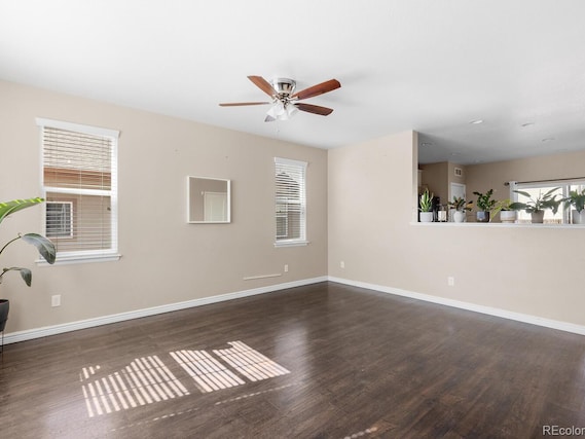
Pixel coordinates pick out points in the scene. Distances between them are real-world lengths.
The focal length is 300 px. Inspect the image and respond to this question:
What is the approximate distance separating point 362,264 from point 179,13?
4640 millimetres

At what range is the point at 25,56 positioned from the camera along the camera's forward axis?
2.51 meters

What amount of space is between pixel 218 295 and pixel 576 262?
4453 millimetres

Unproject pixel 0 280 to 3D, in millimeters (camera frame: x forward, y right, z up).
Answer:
(2763, -2763, -573)

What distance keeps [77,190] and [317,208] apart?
3913 mm

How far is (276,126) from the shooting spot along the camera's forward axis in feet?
15.1

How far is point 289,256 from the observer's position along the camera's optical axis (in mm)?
5487

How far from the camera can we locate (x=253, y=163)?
4.95m

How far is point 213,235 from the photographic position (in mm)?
4472

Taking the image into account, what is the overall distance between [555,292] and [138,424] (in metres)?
4.44

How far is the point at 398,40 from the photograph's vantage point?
2411mm

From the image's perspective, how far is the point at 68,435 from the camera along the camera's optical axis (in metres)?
1.70

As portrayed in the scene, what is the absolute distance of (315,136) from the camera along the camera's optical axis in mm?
5130

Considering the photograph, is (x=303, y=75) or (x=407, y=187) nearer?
(x=303, y=75)

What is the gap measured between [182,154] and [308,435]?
3.59 metres

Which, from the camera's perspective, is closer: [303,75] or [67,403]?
[67,403]

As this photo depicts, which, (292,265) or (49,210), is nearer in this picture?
(49,210)

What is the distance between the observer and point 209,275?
443 cm

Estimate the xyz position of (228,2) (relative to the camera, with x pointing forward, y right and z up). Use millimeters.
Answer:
(1972, -419, 1417)

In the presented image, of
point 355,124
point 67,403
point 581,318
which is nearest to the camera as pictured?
point 67,403

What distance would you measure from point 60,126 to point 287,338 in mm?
3344

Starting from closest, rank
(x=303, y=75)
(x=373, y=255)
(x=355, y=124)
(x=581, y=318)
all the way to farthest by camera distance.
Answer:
(x=303, y=75), (x=581, y=318), (x=355, y=124), (x=373, y=255)

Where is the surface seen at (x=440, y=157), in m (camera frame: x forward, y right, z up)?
(7.00, 3.31, 1.39)
